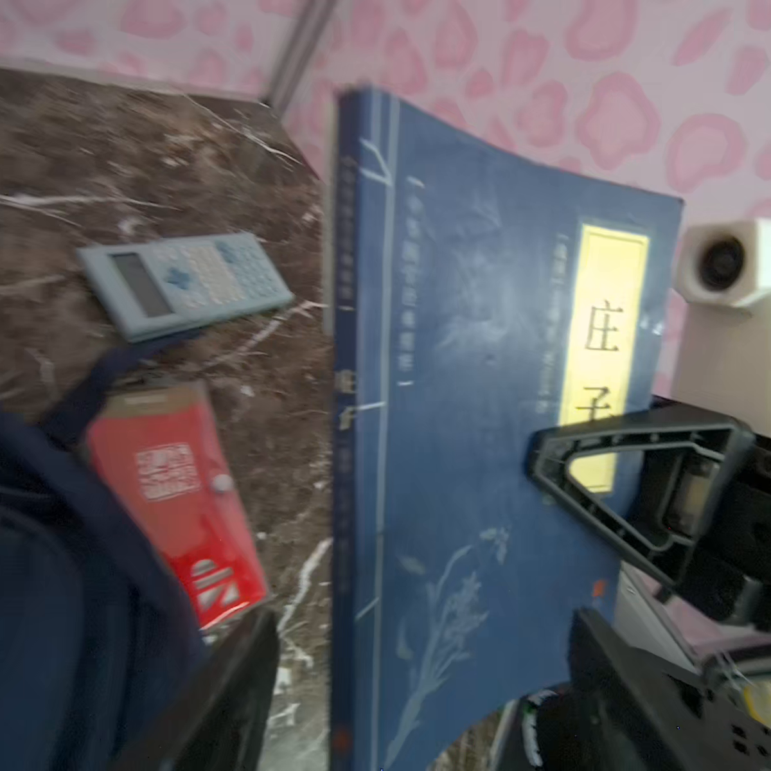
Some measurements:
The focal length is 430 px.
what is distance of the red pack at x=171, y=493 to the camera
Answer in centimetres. about 30.1 centimetres
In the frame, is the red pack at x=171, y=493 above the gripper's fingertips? yes
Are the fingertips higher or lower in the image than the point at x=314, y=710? higher
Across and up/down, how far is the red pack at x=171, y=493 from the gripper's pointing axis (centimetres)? 17.4 centimetres left; 11.2 centimetres down
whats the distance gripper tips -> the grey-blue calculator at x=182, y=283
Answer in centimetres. about 37.1 centimetres
